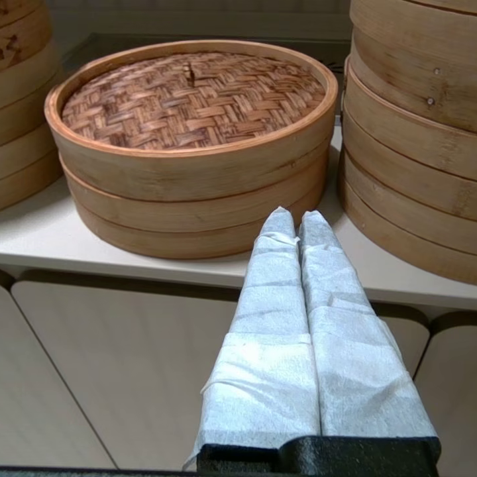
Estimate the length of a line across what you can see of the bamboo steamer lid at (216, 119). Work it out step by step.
Physical size ≈ 23.7 cm
Edge pixels: (51, 127), (333, 114)
Size in pixels = √((333 - 51)² + (127 - 114)²) = 282 px
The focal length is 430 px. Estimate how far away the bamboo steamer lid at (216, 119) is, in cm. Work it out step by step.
Distance from the camera = focal length × physical size / size in pixels = 430 × 23.7 / 282 = 36.1 cm
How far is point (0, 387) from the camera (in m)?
0.63
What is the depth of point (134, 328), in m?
0.46
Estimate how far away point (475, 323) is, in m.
0.36
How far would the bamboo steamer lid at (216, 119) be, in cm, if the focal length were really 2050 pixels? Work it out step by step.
Distance from the camera = focal length × physical size / size in pixels = 2050 × 23.7 / 282 = 172.3 cm
